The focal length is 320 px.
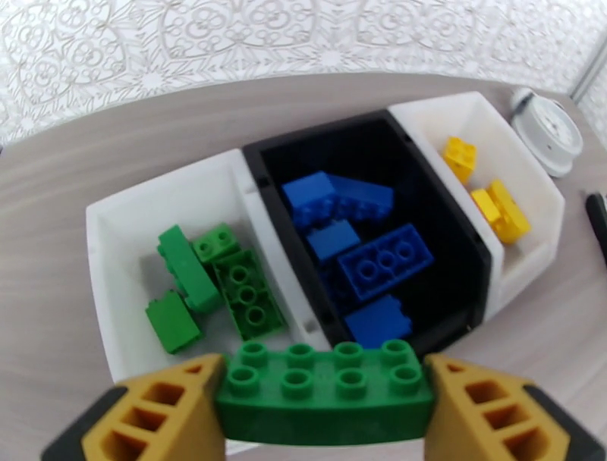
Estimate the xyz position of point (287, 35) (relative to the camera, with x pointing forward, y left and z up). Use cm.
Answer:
(34.6, 3.9, 23.2)

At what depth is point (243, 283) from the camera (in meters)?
0.218

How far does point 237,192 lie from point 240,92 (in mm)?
194

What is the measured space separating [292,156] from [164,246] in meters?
0.116

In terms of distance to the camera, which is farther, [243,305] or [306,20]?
[306,20]

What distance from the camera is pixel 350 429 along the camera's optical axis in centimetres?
7.3

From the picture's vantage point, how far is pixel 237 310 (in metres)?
0.212

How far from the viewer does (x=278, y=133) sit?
319 mm

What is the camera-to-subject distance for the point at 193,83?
1.222 feet

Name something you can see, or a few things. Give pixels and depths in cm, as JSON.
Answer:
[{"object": "black bin", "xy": [266, 162], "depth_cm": 21.5}, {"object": "long green lego", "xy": [322, 387], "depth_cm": 8.0}]

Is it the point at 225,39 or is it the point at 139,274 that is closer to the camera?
the point at 139,274

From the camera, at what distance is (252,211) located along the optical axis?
187mm

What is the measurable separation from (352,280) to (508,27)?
1.569 ft

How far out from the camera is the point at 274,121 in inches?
12.89

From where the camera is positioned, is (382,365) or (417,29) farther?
(417,29)

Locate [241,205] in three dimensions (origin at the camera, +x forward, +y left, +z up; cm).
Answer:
(20.6, 5.1, 1.0)

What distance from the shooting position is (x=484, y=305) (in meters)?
0.204

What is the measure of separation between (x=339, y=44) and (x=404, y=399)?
41.2 cm
